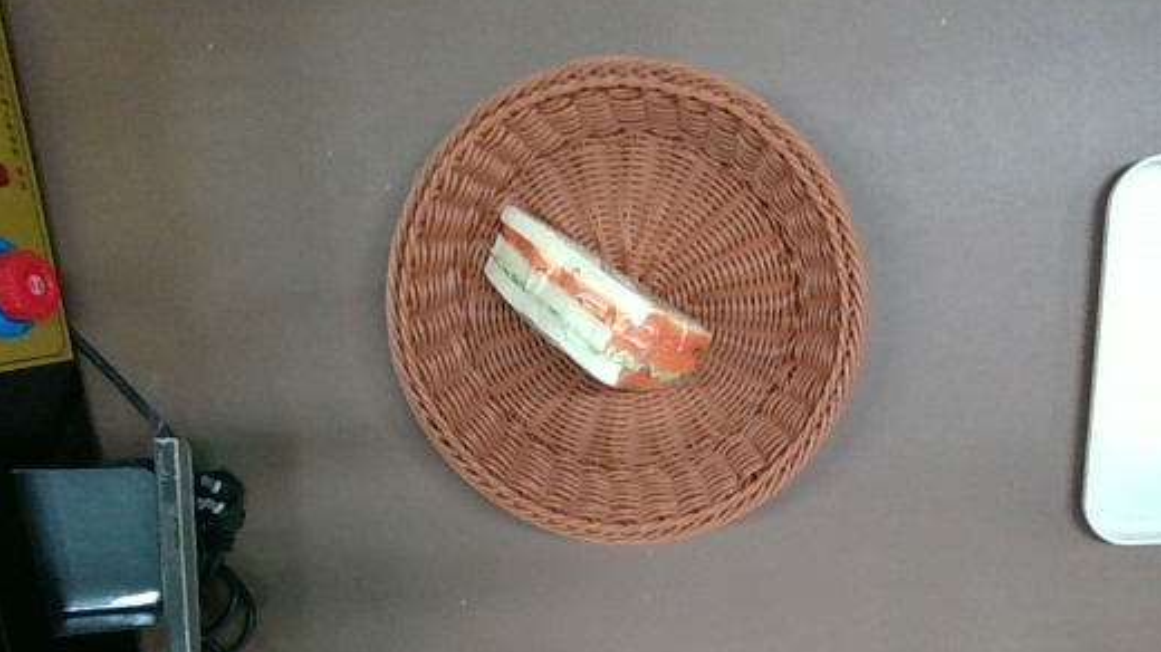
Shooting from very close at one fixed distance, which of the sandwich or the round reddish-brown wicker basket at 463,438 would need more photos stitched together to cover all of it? the round reddish-brown wicker basket
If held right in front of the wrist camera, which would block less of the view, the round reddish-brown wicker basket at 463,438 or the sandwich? the sandwich
